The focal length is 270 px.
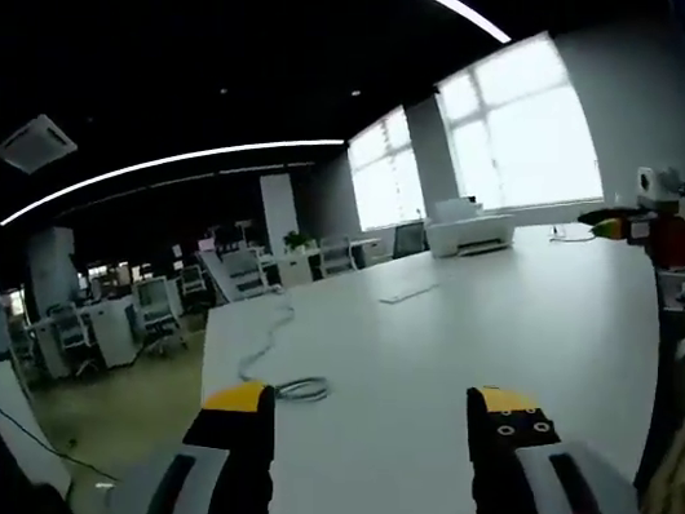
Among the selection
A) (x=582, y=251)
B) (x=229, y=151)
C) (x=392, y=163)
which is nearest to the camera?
(x=582, y=251)

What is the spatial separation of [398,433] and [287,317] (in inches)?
19.21

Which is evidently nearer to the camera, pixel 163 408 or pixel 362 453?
pixel 362 453

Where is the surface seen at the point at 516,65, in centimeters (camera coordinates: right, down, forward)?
(162.0, -189.3, 171.9)

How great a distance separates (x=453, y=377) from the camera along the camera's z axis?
0.256 meters

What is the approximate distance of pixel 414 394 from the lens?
0.254m

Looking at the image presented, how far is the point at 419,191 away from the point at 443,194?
44.0 centimetres

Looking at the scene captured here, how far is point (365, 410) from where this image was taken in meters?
0.256

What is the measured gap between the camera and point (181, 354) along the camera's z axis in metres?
2.632

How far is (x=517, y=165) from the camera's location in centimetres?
214.7

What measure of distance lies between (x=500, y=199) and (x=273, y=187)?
3.646 metres

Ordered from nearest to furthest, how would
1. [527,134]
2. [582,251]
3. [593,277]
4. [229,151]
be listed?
1. [593,277]
2. [582,251]
3. [527,134]
4. [229,151]

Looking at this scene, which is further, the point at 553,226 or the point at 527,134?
the point at 527,134

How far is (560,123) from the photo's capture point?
5.337 ft

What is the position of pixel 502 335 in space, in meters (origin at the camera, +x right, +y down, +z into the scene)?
(0.203, 0.100, 0.293)

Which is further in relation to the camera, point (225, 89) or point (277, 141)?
point (277, 141)

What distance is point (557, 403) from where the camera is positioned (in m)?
0.154

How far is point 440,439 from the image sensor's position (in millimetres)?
182

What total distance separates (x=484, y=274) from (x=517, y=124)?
2.420 metres

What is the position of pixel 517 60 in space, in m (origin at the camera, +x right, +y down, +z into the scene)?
(1.629, -1.944, 1.682)

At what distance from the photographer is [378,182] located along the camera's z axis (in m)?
3.855

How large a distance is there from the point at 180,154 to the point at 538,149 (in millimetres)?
4647

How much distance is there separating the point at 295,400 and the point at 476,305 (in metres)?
0.311
